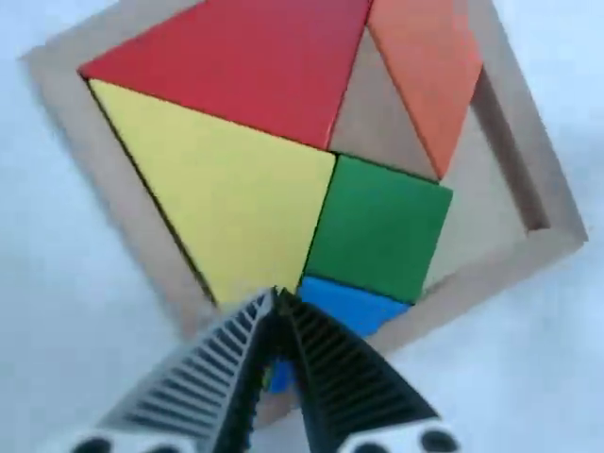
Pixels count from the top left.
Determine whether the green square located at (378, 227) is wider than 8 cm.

no

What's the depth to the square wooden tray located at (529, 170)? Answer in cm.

12.0

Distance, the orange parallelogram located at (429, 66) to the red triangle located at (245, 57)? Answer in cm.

4.8

